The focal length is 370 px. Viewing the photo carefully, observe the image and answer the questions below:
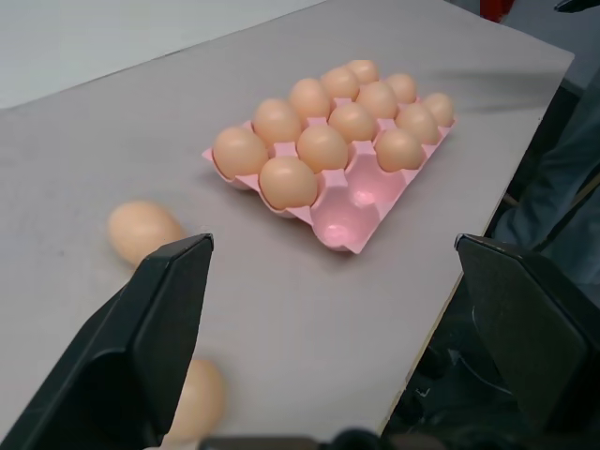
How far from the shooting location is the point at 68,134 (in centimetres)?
29.8

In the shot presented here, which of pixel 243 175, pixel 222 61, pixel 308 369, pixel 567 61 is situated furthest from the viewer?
pixel 567 61

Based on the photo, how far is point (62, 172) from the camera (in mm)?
271

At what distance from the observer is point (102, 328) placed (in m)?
0.062

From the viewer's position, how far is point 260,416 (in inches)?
7.43

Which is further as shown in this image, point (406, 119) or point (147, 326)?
point (406, 119)

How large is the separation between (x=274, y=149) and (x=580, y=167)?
103.5cm

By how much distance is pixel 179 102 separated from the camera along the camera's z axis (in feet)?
1.150

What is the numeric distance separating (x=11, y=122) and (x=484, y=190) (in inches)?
16.33

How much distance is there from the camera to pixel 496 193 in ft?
1.136

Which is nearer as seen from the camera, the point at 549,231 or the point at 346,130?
the point at 346,130

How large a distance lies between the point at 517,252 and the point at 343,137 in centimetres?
23.3

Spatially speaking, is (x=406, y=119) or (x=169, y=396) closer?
(x=169, y=396)

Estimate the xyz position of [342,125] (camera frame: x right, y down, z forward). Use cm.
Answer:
(3.4, -8.2, 29.8)

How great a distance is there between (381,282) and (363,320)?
34 mm

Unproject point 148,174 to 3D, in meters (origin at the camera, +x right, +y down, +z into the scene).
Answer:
(-0.118, -0.040, 0.284)

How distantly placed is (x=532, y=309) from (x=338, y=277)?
183mm

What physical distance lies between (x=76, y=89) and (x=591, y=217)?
98.6 cm

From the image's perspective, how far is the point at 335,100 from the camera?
33.6cm

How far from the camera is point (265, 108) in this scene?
291 millimetres

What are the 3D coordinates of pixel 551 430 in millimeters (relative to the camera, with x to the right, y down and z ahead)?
(46, 38, 67)

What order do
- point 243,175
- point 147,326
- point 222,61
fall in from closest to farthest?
point 147,326 → point 243,175 → point 222,61

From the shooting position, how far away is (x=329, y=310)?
0.235 meters
